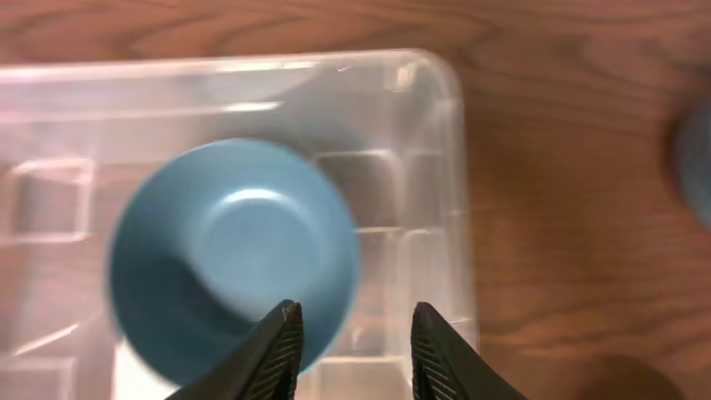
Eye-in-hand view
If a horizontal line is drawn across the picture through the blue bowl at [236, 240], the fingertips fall below it.
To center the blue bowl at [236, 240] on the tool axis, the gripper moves 10.0 centimeters left and 8.8 centimeters down.
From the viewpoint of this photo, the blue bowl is 30.6 centimeters away.
